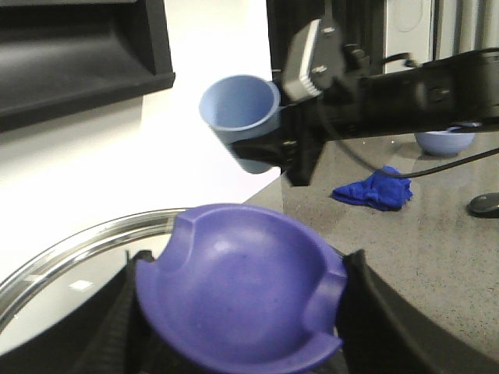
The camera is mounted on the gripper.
the grey speckled counter located at (437,258) or the pale blue ribbed cup located at (238,109) farther away	the grey speckled counter
distance the grey speckled counter located at (437,258) to the blue cloth located at (374,188)	22.6cm
farther from camera (the dark hood located at (79,54) vs the blue bowl located at (446,140))	the blue bowl
